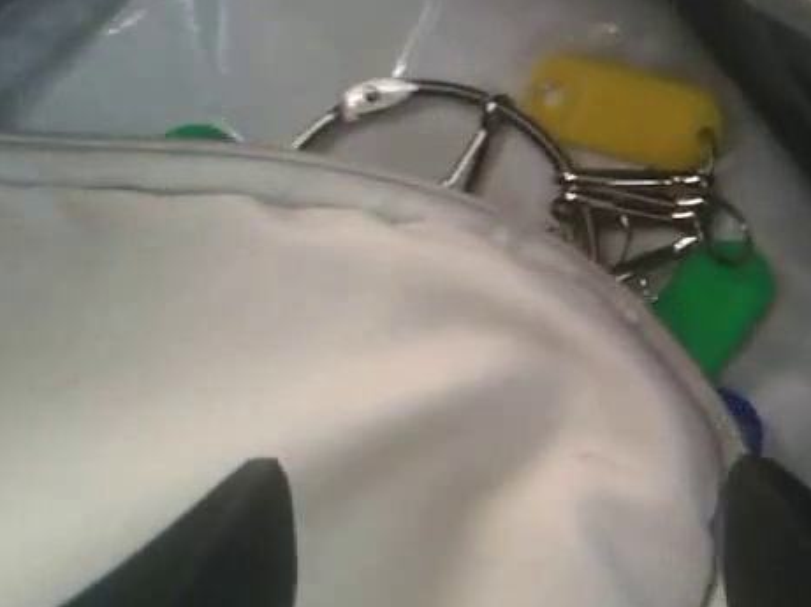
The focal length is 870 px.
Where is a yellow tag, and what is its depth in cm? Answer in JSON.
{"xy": [625, 106], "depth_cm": 20.2}
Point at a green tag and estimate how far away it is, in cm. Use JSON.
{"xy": [715, 305], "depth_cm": 20.3}
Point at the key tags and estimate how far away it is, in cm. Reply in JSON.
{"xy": [644, 210], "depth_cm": 20.3}
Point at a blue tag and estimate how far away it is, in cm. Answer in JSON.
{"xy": [739, 419], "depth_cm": 19.9}
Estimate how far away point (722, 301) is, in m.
0.20
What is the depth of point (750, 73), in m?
0.20
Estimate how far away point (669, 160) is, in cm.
20.2
